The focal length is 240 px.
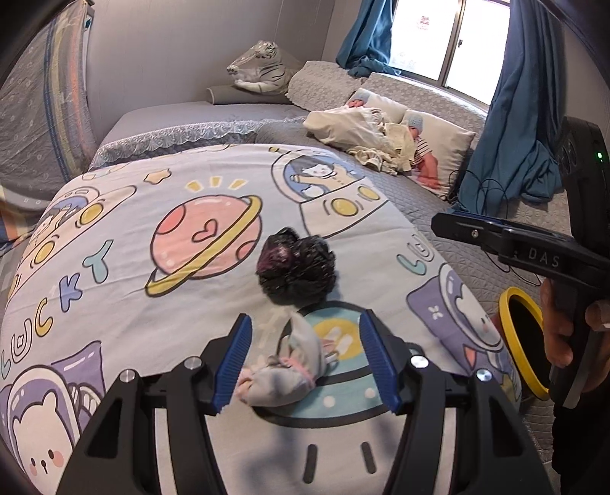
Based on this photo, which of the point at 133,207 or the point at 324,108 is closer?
the point at 133,207

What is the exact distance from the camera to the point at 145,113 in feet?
3.878

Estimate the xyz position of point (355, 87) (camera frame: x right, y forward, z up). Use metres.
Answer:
(0.348, 1.289, 1.196)

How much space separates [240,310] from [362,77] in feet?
5.774

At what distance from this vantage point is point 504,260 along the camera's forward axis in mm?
92

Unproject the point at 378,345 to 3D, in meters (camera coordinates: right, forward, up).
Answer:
(0.031, 0.090, -0.036)

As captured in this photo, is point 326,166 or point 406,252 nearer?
point 406,252

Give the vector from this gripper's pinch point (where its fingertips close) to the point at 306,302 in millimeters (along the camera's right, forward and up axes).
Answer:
(1, 107, -9)

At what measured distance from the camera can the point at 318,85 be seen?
1.494 metres

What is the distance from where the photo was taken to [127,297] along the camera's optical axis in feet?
0.626

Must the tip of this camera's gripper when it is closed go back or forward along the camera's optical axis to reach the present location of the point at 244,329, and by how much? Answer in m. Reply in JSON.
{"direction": "back", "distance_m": 0.023}

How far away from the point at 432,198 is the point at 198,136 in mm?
1178

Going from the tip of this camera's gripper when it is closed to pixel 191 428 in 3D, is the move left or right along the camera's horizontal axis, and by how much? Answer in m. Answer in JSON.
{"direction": "left", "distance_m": 0.031}

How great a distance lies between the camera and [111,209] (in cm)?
26.9

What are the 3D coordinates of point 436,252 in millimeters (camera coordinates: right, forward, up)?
(217, 345, 11)

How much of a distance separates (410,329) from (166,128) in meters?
1.334

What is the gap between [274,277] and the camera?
221 millimetres

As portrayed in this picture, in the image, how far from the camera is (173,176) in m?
0.352

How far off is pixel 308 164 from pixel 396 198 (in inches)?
15.94

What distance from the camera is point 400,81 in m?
1.072

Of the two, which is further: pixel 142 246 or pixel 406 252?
pixel 406 252

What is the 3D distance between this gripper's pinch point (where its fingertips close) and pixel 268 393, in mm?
62

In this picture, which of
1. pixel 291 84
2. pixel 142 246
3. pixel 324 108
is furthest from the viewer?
pixel 291 84

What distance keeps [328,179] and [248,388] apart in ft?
1.256

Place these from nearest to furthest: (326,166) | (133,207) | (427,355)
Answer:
(427,355), (133,207), (326,166)

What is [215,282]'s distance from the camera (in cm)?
23.3

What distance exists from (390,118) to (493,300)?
1006 mm
